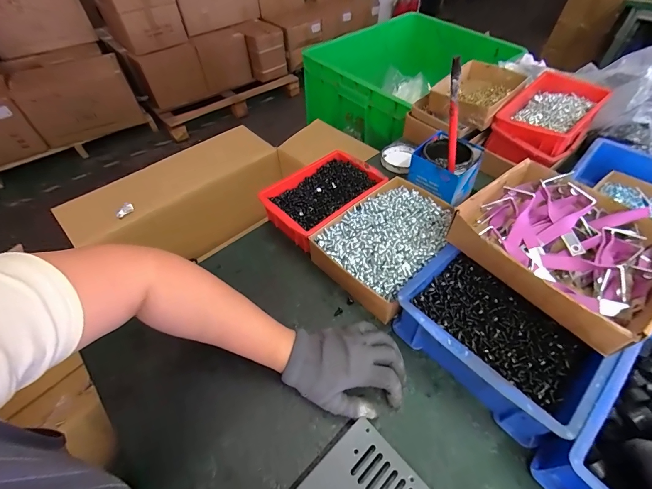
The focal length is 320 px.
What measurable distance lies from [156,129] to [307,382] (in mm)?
2209

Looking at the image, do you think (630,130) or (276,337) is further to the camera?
(630,130)

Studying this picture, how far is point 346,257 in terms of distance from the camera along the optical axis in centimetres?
45.6

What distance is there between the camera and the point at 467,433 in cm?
35.7

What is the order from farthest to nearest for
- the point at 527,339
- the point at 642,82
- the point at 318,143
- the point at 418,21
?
the point at 418,21 > the point at 318,143 > the point at 642,82 > the point at 527,339

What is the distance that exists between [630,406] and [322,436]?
32.2 centimetres

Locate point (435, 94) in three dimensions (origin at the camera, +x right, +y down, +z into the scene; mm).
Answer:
(230, -315, 666)

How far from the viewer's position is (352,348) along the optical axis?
1.244ft

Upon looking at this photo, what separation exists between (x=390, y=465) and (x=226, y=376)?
216mm

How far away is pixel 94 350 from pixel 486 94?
815mm

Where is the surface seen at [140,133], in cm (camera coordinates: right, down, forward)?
(-115.3, -69.2, 201.9)

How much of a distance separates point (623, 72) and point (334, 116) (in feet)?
2.335

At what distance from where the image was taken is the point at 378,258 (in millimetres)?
454

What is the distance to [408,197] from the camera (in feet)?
1.769

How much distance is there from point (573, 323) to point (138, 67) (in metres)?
2.307

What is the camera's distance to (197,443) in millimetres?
372

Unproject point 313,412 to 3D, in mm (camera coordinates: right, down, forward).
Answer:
(-14, 197, 377)

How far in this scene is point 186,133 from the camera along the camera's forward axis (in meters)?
2.072

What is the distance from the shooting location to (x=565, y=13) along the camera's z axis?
6.682ft

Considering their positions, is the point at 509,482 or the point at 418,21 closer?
the point at 509,482

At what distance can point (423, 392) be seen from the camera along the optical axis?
38.7 centimetres

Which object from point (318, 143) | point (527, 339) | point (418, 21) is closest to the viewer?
point (527, 339)
